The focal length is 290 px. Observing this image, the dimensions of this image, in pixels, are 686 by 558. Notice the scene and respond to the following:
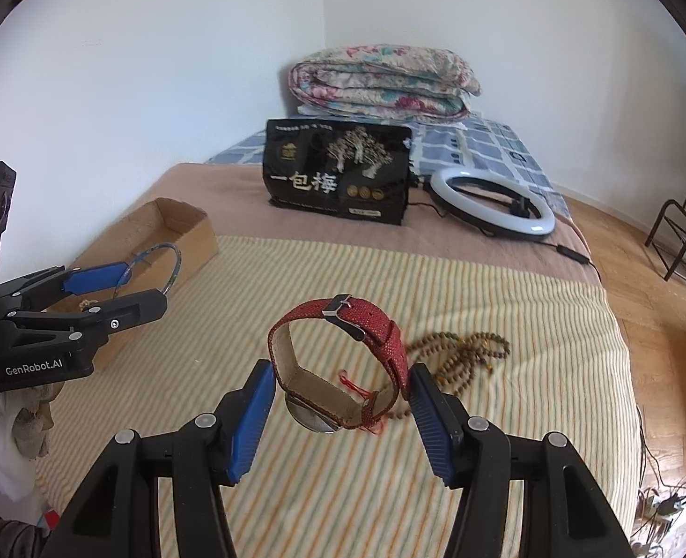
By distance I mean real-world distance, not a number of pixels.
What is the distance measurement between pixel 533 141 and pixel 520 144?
18.57 inches

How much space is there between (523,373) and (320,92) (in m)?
1.157

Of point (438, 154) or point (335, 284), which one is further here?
point (438, 154)

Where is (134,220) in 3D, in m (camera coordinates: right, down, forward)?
(-0.348, -0.103, 0.383)

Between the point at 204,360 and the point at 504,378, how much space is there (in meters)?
0.305

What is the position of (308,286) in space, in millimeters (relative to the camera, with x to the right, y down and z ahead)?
(-40, 9, 337)

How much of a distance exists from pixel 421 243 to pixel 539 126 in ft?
4.675

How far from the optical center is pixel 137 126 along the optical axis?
1.628ft

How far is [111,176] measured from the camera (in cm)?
47.3

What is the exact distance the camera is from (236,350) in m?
0.275

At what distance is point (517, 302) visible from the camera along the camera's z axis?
0.303m

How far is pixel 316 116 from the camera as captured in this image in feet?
3.512

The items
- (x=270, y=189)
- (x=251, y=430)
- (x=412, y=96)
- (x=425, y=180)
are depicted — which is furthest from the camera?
(x=412, y=96)

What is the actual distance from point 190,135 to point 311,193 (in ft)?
1.755

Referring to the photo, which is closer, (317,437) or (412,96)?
(317,437)

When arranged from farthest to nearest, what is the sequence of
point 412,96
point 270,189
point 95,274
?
point 412,96 > point 270,189 > point 95,274

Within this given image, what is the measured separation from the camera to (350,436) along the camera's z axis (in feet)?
0.700

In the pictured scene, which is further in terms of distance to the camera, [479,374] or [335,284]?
[335,284]

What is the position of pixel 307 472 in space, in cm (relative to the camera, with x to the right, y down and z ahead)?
(-2.8, 15.3, 19.1)

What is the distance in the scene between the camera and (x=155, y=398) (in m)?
0.230

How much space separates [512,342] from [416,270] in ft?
0.478

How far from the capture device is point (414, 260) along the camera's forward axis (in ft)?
1.189

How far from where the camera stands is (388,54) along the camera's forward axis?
0.819 metres
